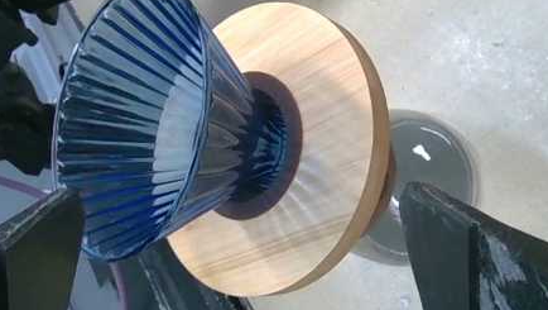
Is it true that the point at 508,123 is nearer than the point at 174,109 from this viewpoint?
No

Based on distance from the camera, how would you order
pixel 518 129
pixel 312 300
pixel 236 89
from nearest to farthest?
1. pixel 236 89
2. pixel 518 129
3. pixel 312 300

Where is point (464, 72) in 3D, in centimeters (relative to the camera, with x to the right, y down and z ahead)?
(10.7, -4.7, 31.8)

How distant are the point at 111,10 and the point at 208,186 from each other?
0.079 meters

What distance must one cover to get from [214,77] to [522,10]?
0.213 metres

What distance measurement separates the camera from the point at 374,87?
0.192 m

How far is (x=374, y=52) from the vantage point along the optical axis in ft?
1.175

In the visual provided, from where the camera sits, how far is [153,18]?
0.197 metres

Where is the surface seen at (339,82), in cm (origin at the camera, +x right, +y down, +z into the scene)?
(2.3, -2.6, 19.7)

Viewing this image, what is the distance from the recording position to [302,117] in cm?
20.5

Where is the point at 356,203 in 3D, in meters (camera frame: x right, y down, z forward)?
(0.027, 0.016, 0.186)

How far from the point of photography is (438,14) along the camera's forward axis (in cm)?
33.2

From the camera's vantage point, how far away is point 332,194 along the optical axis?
0.192 meters

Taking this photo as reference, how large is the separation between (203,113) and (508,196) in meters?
0.202

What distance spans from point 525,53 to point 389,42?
0.083m

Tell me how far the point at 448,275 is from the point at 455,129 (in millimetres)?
215

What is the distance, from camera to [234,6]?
0.453 m

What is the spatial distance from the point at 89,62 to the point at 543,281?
0.579 feet

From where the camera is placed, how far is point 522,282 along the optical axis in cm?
8.9

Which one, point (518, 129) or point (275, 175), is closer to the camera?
point (275, 175)

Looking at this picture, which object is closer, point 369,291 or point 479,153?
point 479,153

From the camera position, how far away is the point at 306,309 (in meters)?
0.364

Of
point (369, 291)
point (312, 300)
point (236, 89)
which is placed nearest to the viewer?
point (236, 89)
